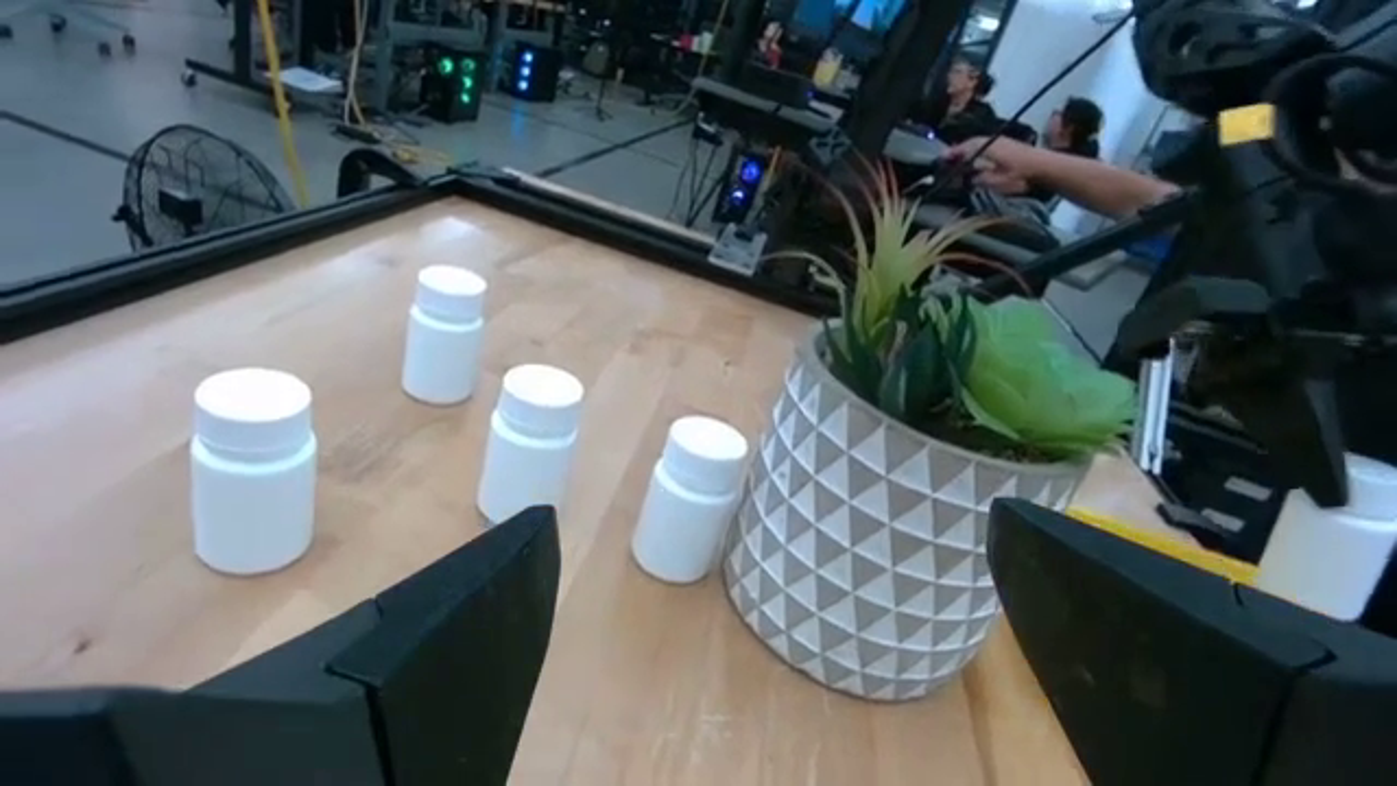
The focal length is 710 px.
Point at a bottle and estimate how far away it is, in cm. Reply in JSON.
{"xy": [254, 448], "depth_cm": 24.4}
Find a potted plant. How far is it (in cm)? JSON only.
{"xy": [944, 413], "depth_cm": 26.0}
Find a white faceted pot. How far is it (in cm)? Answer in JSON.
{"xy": [856, 568], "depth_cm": 27.6}
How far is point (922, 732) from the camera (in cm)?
29.7
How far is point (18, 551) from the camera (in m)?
0.25
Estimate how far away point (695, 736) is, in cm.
26.4
